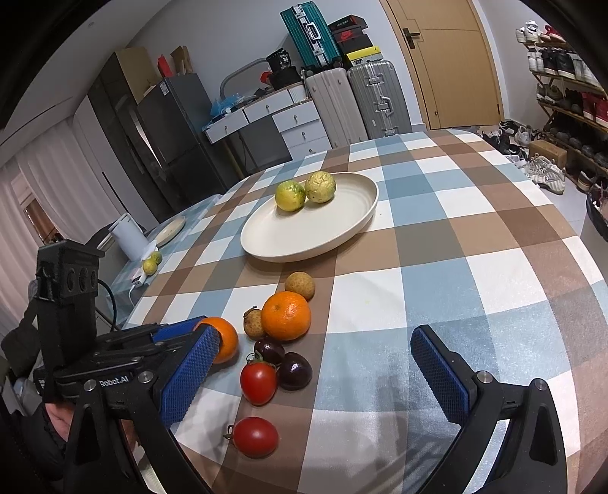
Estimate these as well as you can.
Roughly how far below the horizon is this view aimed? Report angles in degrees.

34

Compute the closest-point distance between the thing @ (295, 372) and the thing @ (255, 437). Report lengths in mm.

31

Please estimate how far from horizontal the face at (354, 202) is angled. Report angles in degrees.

4

